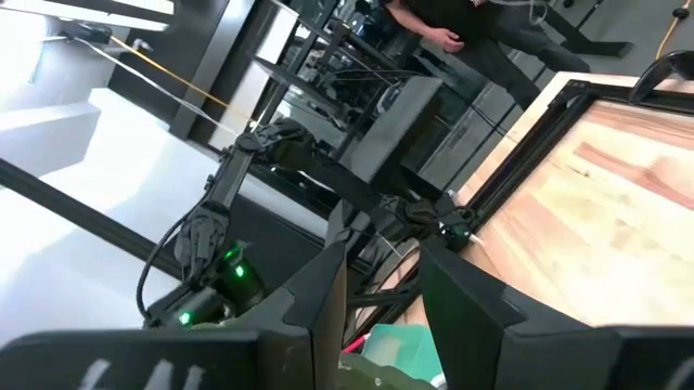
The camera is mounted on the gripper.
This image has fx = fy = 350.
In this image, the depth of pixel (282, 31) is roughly 11.6ft.
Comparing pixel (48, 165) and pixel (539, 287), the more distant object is pixel (48, 165).
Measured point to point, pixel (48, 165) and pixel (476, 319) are 13.8ft apart.
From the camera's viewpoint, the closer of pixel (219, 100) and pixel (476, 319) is pixel (476, 319).
